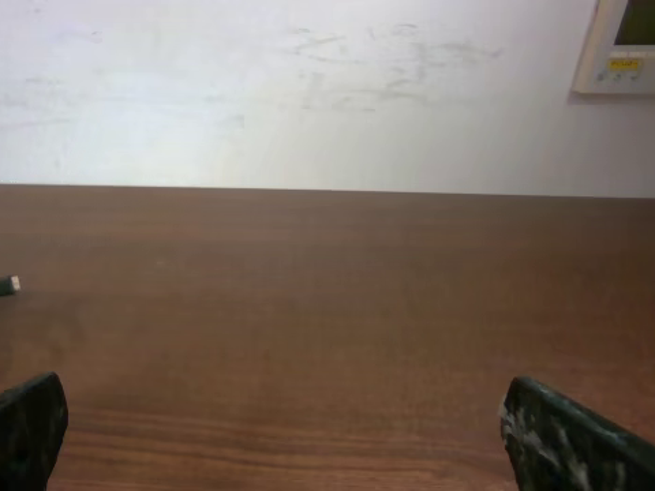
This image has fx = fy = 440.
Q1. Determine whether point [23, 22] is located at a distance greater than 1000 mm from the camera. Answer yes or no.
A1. no

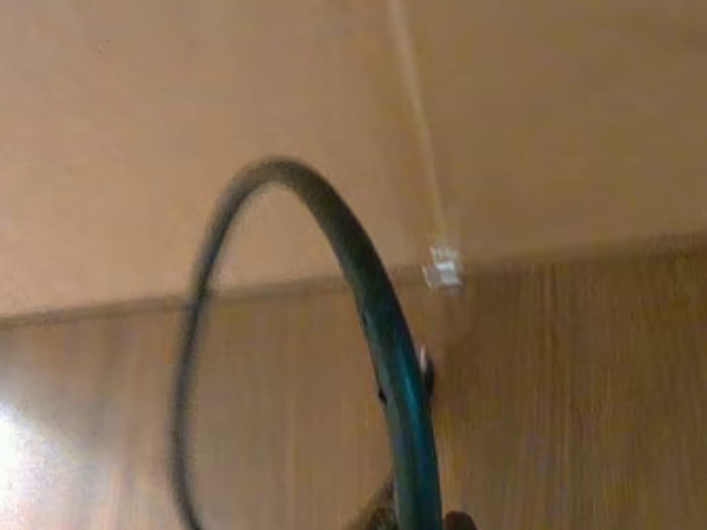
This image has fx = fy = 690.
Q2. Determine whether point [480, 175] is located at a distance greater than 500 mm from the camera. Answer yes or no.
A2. no

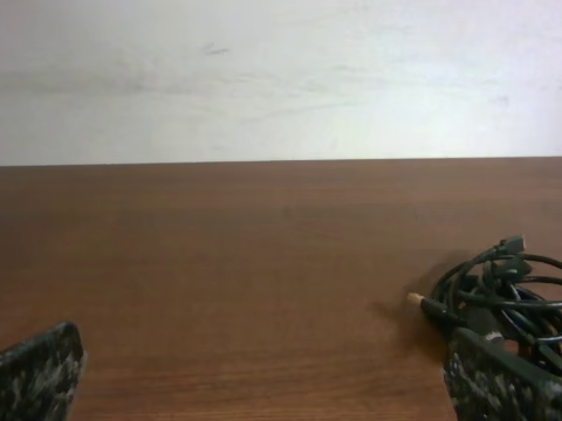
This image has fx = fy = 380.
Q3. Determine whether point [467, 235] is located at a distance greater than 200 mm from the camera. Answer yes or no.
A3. yes

